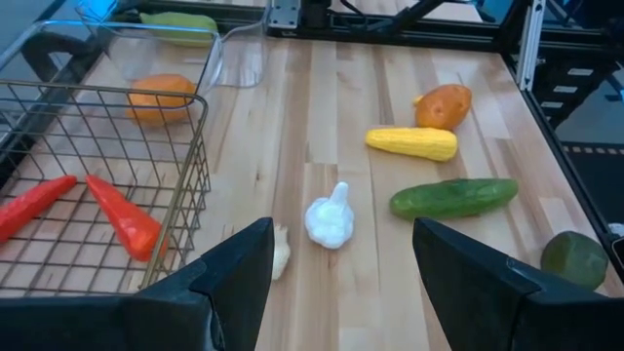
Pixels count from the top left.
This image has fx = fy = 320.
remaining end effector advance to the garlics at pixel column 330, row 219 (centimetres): 20.2
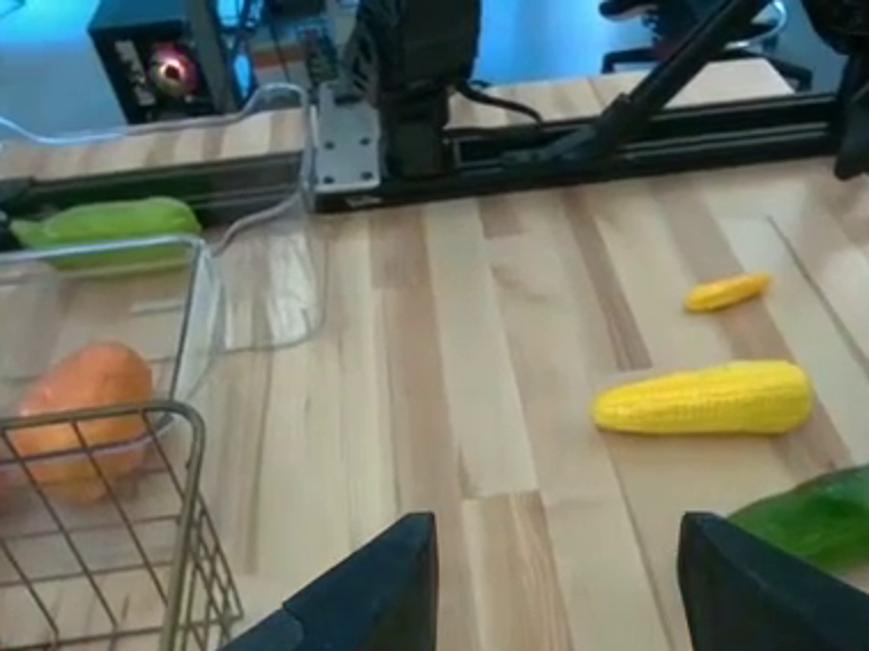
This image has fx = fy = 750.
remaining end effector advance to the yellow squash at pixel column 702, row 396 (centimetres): 29.8
